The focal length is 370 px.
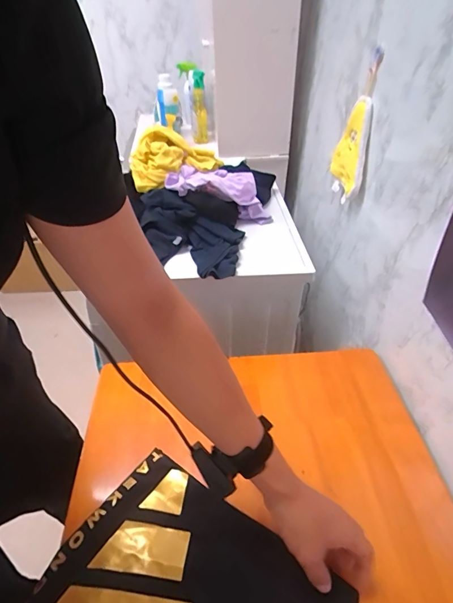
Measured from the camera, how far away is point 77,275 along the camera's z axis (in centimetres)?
32.9

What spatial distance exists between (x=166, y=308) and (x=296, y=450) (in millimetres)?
402

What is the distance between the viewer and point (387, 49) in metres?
0.682

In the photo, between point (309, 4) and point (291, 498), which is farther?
point (309, 4)

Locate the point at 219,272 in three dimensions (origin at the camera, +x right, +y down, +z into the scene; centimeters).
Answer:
(-1.6, -6.7, 84.9)

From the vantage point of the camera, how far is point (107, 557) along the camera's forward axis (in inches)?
19.63

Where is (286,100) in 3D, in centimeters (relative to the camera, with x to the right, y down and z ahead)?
(18.4, -61.2, 112.7)

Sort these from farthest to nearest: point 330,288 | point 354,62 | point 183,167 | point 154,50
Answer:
point 154,50
point 330,288
point 183,167
point 354,62

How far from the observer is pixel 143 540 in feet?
1.686

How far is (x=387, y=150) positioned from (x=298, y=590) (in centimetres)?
75.4

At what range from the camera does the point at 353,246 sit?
92.3 centimetres

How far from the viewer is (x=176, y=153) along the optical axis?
38.02 inches

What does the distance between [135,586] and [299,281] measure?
637 mm

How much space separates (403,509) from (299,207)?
0.968m

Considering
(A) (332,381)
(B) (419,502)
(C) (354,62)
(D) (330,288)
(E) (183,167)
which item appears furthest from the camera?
(D) (330,288)

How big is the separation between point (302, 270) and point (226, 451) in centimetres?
55.1

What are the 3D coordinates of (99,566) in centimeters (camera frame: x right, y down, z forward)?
(-16.9, 35.2, 49.1)

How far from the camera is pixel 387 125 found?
712mm

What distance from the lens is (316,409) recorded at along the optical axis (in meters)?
0.687

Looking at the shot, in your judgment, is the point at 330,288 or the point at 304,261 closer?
the point at 304,261

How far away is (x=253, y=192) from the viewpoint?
100.9 cm

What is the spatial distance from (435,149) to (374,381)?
1.386 feet

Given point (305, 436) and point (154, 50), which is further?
point (154, 50)
